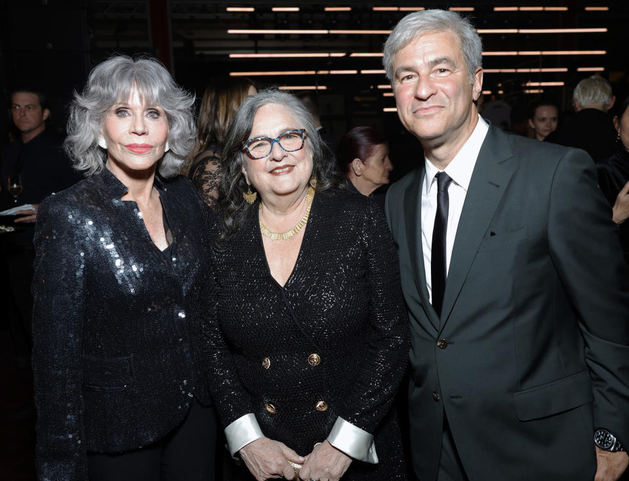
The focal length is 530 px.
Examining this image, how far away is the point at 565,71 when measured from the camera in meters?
11.6

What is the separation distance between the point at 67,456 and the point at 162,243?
66cm

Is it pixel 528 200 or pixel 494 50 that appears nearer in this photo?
pixel 528 200

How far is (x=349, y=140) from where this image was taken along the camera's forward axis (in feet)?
12.1

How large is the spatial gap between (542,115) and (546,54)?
24.3ft

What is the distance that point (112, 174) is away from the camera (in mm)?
1666

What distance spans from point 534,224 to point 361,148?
228 cm

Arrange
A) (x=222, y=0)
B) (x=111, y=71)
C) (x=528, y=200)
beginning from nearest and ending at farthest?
(x=528, y=200), (x=111, y=71), (x=222, y=0)

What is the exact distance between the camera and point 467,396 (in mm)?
1474

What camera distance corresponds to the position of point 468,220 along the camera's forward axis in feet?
4.72

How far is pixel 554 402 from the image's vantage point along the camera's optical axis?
4.66ft

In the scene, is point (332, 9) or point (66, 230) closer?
point (66, 230)

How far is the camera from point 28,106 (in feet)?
13.7

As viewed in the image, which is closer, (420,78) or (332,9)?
(420,78)

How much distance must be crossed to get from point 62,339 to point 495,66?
11831 millimetres

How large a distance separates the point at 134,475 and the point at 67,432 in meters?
0.26

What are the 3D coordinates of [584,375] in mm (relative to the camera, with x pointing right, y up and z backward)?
(741, -370, -1456)

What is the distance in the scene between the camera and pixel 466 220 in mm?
1440

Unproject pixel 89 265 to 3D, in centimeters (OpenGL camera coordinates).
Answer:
(-64, -7, -150)

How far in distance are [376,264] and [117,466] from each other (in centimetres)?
98

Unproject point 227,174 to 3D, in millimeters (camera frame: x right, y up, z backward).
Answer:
(-306, 232, -1871)

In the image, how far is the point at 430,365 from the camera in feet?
5.07

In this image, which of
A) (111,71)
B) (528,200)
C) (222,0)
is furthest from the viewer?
(222,0)
